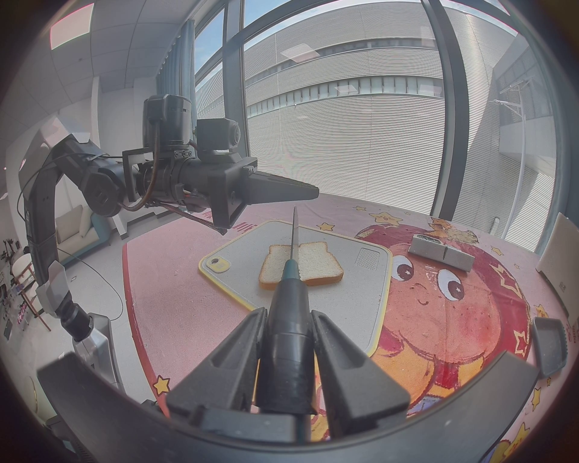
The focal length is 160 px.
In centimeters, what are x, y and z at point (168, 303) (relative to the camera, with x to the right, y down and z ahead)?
(-15.1, 9.1, 15.7)

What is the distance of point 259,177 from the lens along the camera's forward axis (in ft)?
0.476

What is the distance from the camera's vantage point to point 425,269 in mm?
184

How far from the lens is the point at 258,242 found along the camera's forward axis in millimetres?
273

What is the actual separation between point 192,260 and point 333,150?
90.8 cm

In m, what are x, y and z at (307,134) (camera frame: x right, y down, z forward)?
(0.118, -0.615, 0.893)

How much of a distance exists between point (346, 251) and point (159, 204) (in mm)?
267

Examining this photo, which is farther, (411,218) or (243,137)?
(243,137)

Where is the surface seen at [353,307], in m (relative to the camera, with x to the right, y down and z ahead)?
(0.068, 0.080, 0.148)

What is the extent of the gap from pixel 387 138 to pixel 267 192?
32.60 inches

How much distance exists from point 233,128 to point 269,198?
2.98 inches

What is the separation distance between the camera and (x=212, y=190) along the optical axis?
11.1 centimetres

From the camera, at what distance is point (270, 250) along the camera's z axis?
0.756 ft

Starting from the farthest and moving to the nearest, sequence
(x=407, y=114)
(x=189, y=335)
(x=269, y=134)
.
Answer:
(x=269, y=134)
(x=407, y=114)
(x=189, y=335)

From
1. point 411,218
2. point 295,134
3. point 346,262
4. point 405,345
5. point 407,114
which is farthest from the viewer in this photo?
point 295,134

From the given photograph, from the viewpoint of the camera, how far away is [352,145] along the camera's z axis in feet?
2.496

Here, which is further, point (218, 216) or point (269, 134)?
point (269, 134)

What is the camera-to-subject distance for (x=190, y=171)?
0.131 meters

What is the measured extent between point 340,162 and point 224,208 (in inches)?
35.42

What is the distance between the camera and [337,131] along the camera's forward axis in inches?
30.42

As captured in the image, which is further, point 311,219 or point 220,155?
point 311,219

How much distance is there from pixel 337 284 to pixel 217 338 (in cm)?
14.3

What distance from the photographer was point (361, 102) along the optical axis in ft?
2.028
